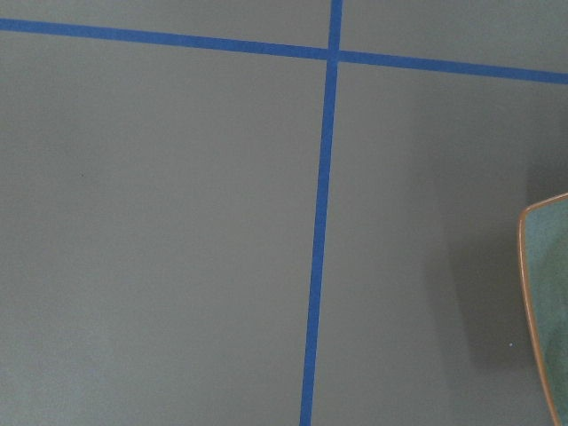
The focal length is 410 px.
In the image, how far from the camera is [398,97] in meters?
0.37

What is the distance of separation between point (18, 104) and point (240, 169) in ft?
0.64

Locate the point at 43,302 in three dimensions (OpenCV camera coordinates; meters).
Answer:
(-0.208, 0.076, 0.355)

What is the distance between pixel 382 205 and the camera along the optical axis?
0.37 metres

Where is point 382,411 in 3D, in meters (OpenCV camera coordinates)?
(0.090, 0.178, 0.373)

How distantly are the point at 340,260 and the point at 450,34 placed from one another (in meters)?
0.22

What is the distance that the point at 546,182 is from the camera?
0.37m

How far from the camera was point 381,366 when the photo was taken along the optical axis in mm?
372

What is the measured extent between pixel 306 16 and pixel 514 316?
0.33 m

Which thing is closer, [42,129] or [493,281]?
[42,129]

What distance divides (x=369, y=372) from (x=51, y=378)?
279mm

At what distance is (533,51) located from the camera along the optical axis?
371mm

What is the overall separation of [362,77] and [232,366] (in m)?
0.28

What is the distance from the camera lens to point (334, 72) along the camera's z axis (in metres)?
0.36

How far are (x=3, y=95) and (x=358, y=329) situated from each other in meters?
0.37

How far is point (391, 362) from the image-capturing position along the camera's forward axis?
1.220ft

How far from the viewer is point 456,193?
1.214 ft

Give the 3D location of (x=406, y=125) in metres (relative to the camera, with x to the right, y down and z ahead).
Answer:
(0.109, -0.079, 0.367)

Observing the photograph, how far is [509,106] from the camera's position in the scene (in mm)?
371
